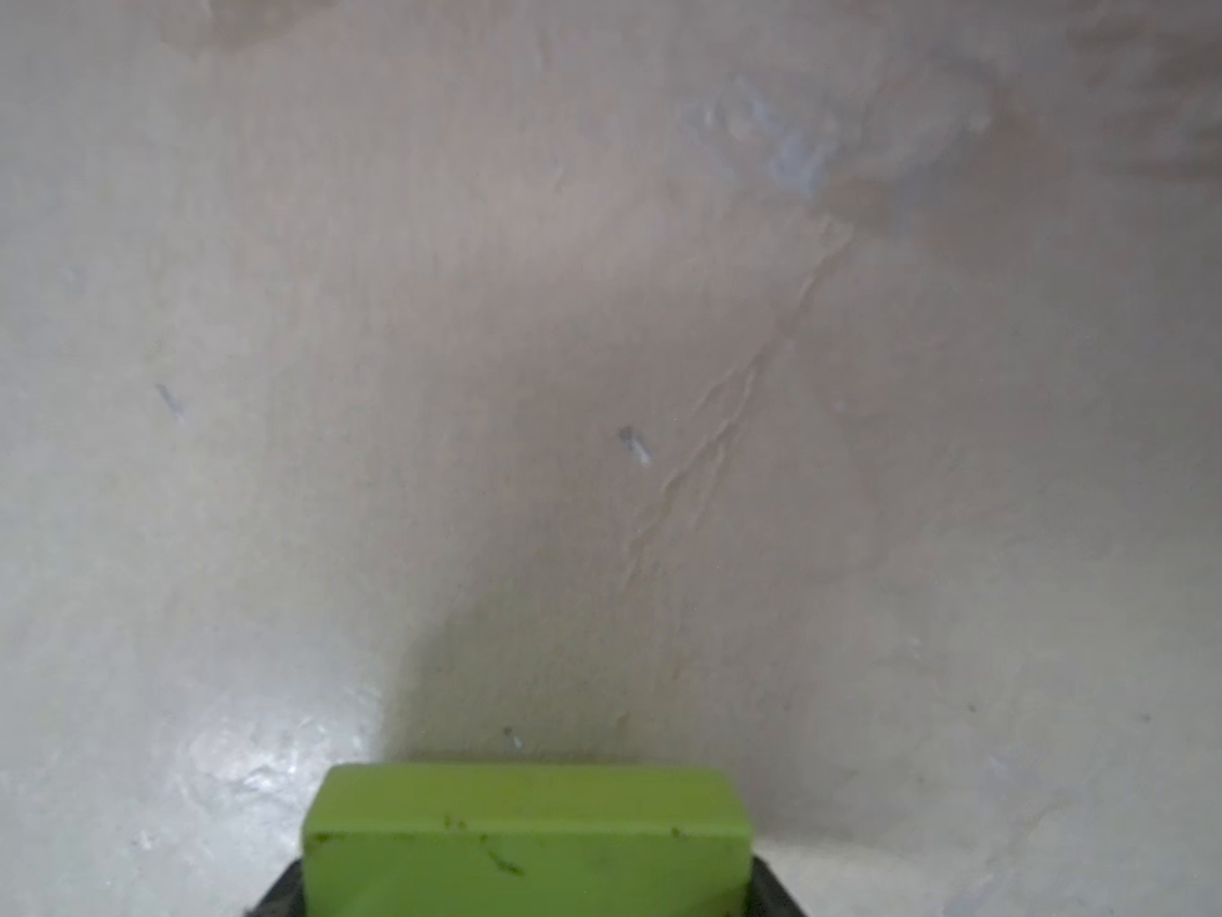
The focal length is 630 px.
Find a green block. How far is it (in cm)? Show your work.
Location: (504, 889)
Opposite edges: (304, 889), (744, 893)
Span in the image = √((744 - 304)² + (893 - 889)²) = 440 px
Real span ≈ 5.9 cm
Depth = focal length · real span / span in the image = 630 · 5.9 / 440 = 8.4 cm
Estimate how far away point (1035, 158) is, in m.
0.097
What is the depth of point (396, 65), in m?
0.096
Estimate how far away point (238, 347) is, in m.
0.104
